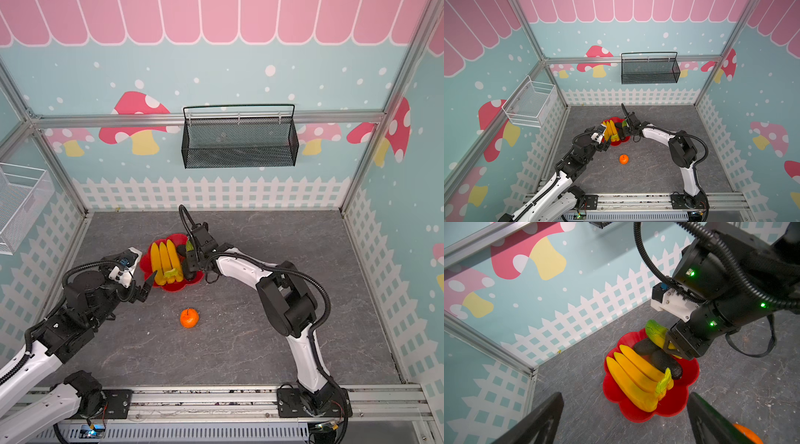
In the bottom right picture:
depth offset point x=542, y=343 relative to point x=486, y=423 (inches)	7.5
estimated 3D distance, point x=653, y=408 to the bananas at x=632, y=376 (inches)	3.8
point x=699, y=280 vs the bananas at x=632, y=376 nearer	point x=699, y=280
sensor-to-point x=630, y=387 distance (inches)	12.4
point x=677, y=303 to point x=699, y=280 straight line (inches)	3.5
point x=653, y=408 or point x=543, y=273 in front	point x=653, y=408
sensor-to-point x=677, y=303 distance (inches)	8.8
